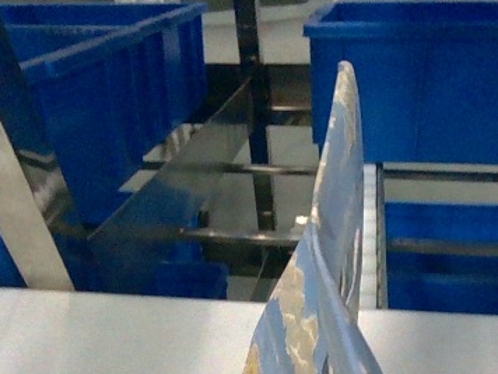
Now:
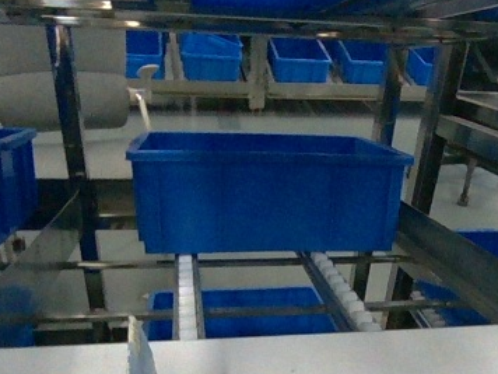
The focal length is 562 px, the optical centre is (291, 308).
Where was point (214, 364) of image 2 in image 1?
[405, 357]
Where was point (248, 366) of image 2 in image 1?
[458, 366]
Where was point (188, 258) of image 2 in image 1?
[371, 168]
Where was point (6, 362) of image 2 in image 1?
[124, 317]
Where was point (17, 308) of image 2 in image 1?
[164, 225]
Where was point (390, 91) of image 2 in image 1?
out of view
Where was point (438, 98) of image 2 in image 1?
out of view
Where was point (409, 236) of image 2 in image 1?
out of view
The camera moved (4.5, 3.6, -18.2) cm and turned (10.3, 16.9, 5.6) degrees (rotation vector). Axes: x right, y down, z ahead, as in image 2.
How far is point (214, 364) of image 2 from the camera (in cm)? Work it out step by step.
Match in image 1: (405, 357)
Lens distortion: small
Corrected for the turn = (405, 357) rotated by (-10.3, -16.9, -5.6) degrees = (248, 457)
Parallax in y = 457 - 364 = 93 px
Pixels from centre = 457 - 308 = 149 px
Depth = (focal length × move down - pixels from centre × move ahead) / parallax = (562 × 3.6 - 149 × (-18.2)) / 93 = (2023.2 - (-2711.8)) / 93 = 4735 / 93 = 50.9 cm
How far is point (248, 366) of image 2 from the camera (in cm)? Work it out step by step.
Match in image 1: (458, 366)
Lens distortion: small
Corrected for the turn = (458, 366) rotated by (-10.3, -16.9, -5.6) degrees = (300, 458)
Parallax in y = 458 - 366 = 92 px
Pixels from centre = 458 - 308 = 150 px
Depth = (focal length × move down - pixels from centre × move ahead) / parallax = (562 × 3.6 - 150 × (-18.2)) / 92 = (2023.2 - (-2730)) / 92 = 4753.2 / 92 = 51.7 cm
